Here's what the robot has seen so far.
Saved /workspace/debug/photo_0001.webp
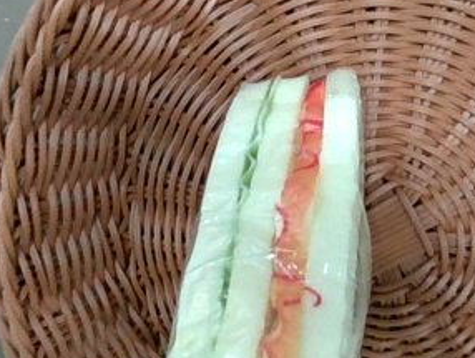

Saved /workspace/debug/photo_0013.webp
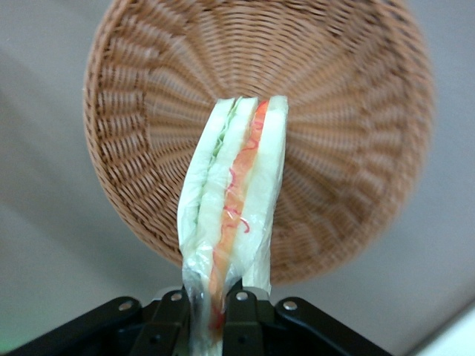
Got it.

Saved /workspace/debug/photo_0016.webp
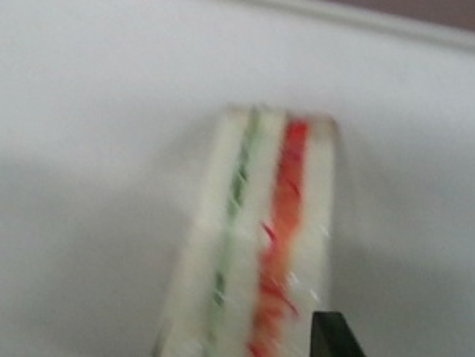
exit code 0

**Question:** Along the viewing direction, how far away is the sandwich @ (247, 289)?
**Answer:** about 23.0cm

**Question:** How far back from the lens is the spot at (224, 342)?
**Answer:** about 23.0cm

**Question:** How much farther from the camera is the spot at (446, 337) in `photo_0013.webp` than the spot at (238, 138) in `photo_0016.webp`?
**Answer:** 3.9cm

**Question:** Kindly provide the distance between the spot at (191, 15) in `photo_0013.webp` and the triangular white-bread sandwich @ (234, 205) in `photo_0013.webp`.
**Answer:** about 20.2cm

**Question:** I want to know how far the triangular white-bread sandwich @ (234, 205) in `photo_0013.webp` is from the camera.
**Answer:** about 14.6cm

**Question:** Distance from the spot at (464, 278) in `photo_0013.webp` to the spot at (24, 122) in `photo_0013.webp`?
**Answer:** about 51.6cm

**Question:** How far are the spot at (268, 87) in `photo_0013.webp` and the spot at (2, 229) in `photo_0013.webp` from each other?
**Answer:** about 41.2cm

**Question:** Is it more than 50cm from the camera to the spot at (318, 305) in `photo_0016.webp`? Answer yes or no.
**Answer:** no

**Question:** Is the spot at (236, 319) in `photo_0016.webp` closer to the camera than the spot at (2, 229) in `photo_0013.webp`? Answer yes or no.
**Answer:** yes

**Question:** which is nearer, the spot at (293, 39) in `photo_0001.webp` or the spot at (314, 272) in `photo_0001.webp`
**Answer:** the spot at (314, 272) in `photo_0001.webp`

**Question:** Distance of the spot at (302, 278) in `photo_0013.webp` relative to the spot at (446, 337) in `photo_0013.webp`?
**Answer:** about 18.0cm

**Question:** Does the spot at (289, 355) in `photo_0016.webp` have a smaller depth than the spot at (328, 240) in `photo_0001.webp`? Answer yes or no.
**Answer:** no

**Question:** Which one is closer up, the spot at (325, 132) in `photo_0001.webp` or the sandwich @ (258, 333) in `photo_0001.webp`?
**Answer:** the sandwich @ (258, 333) in `photo_0001.webp`

